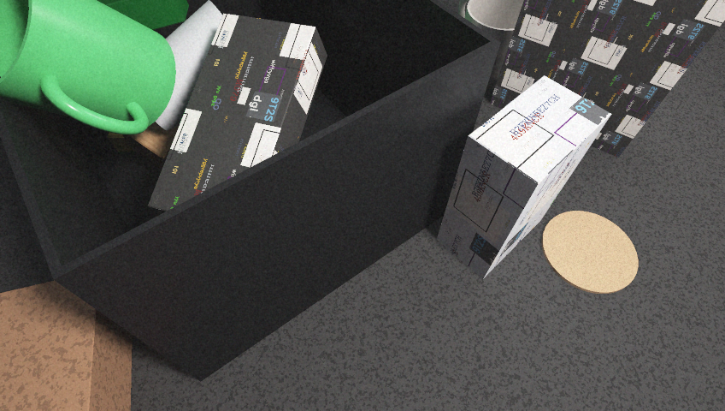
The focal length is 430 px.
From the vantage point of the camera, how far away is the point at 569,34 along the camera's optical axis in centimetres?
45.6

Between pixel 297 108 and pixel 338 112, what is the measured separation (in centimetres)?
22.9

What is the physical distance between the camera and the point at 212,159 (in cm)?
32.2

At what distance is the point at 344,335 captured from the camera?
0.40m

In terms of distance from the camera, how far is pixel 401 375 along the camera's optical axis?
0.38 meters

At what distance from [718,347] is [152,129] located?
594 millimetres

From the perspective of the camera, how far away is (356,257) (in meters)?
0.41

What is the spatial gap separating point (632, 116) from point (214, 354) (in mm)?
501

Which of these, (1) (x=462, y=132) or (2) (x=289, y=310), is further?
(2) (x=289, y=310)

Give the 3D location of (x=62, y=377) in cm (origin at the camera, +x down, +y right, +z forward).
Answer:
(12.8, -22.3, 31.8)

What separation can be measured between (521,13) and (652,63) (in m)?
0.14

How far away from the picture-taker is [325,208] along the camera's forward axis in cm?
30.6

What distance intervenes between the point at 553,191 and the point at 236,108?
28.6cm

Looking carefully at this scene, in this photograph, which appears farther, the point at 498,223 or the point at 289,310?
the point at 289,310

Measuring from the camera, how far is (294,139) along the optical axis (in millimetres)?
349

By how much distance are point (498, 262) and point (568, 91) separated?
7.06 inches

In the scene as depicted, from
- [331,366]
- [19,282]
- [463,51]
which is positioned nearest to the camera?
[463,51]

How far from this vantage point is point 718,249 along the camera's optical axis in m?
0.46

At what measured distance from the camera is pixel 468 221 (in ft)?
1.29

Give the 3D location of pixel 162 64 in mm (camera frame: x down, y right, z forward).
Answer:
(-114, -163, 346)

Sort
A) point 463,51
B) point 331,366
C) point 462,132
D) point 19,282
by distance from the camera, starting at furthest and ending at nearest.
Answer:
point 19,282
point 331,366
point 462,132
point 463,51

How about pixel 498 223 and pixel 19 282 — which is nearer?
pixel 498 223

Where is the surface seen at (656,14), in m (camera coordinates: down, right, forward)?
(-0.179, 0.275, 0.399)
